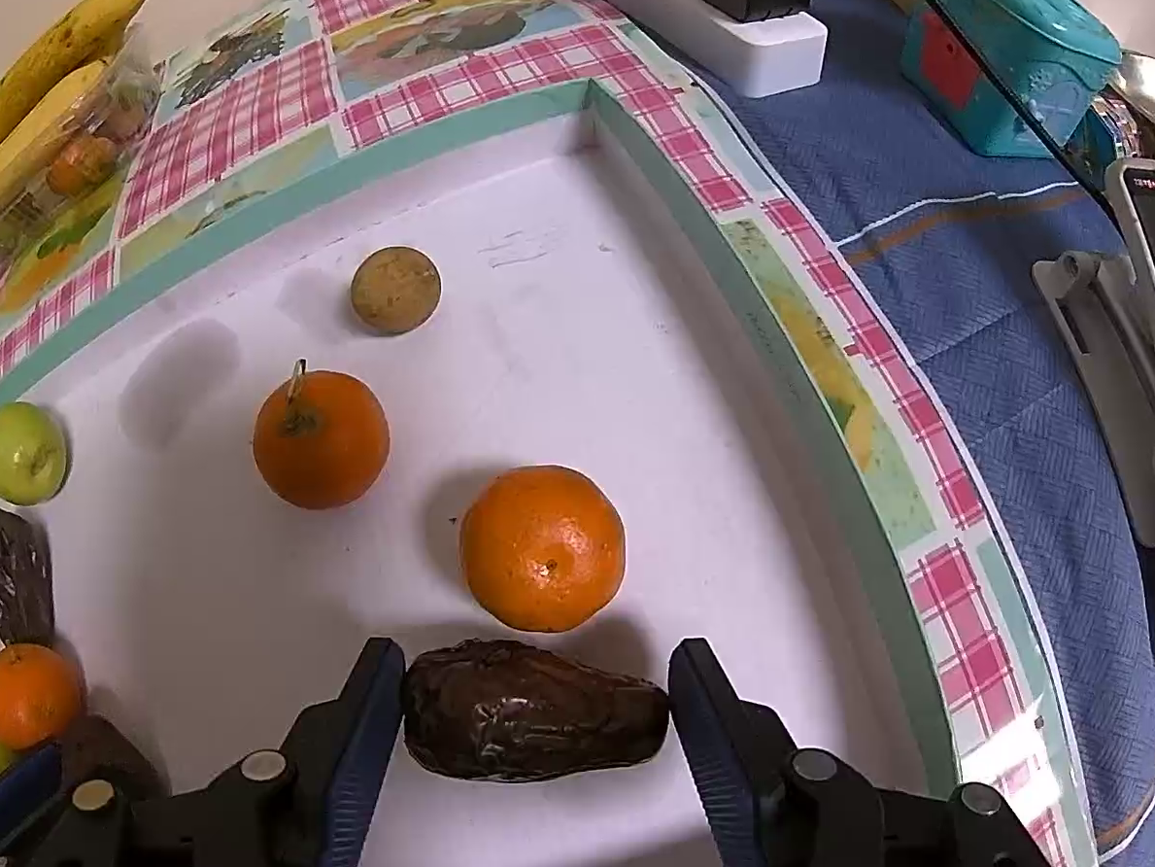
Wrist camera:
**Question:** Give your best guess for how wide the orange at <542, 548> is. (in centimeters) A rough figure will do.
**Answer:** Approximately 3 centimeters.

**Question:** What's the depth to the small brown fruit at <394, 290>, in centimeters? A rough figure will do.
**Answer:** 15 centimeters from the camera.

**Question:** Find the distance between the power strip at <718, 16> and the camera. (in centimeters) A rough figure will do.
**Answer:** The depth is 17 centimeters.

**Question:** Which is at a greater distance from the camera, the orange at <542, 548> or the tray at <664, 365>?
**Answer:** Looks like the tray.

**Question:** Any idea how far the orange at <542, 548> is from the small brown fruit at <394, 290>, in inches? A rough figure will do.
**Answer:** Roughly 3 inches in a straight line.

